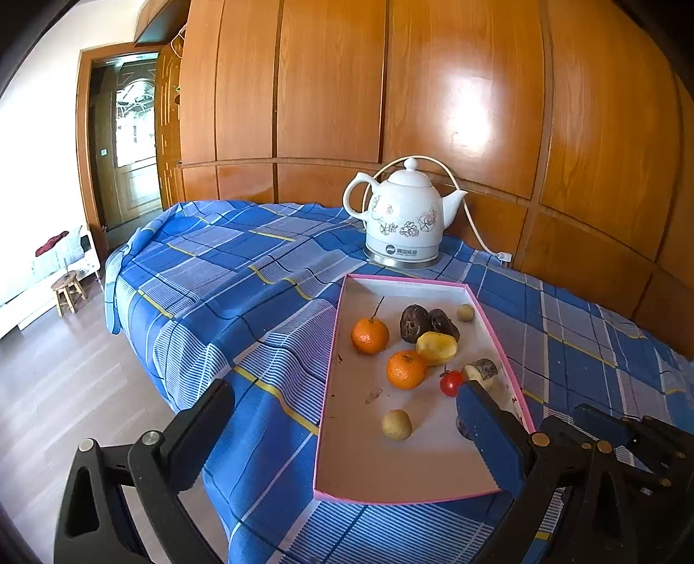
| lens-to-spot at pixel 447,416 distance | 22.4 centimetres |
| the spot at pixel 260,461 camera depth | 18.3 centimetres |
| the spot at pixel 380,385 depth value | 25.7 centimetres |
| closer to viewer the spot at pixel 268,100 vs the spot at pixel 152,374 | The spot at pixel 152,374 |
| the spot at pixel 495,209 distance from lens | 51.0 centimetres |
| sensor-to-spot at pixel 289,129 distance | 69.1 centimetres |
